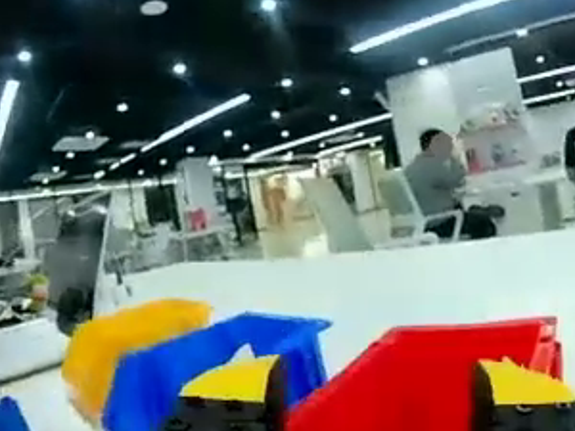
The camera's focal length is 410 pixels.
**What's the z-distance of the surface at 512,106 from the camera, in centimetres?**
~336.3 centimetres

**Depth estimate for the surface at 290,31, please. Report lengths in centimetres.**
~372.9 centimetres

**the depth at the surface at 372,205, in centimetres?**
~500.9 centimetres

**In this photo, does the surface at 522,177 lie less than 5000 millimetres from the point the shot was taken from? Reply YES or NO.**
YES

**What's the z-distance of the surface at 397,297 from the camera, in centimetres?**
~59.4 centimetres

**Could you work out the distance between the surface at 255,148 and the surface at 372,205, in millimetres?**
~1708 millimetres

